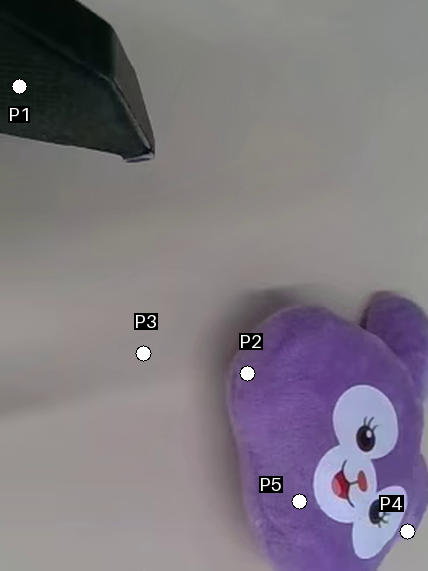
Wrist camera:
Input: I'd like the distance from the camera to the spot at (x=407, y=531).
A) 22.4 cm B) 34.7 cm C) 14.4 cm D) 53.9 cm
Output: A
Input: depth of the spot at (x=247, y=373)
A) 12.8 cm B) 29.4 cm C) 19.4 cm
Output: C
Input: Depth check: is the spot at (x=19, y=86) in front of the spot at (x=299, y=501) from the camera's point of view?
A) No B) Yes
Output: B
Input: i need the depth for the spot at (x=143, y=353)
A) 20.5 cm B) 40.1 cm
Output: A
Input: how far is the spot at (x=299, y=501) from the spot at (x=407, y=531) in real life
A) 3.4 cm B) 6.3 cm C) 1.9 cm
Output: B
